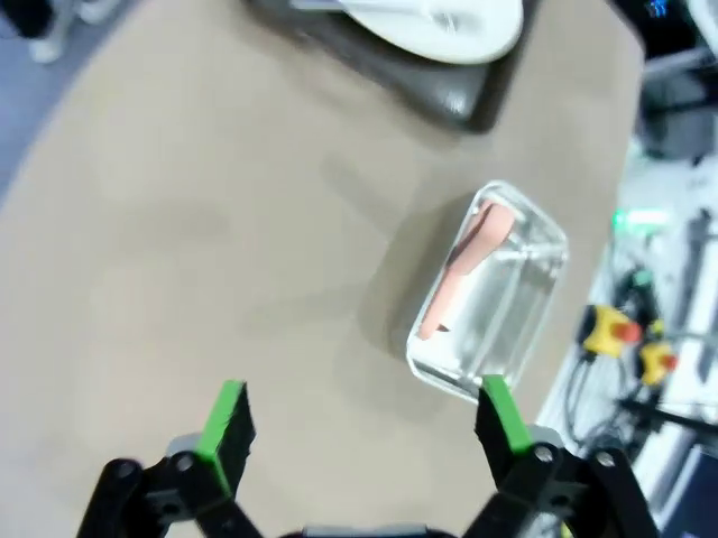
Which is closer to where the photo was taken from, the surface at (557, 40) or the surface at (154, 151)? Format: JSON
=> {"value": "surface at (154, 151)"}
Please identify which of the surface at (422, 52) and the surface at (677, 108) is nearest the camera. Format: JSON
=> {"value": "surface at (422, 52)"}
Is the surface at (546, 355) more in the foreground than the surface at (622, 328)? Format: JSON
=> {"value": true}
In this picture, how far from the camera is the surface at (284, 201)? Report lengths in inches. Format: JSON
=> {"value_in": 13.0}
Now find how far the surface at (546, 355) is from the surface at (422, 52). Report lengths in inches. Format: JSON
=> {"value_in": 14.1}
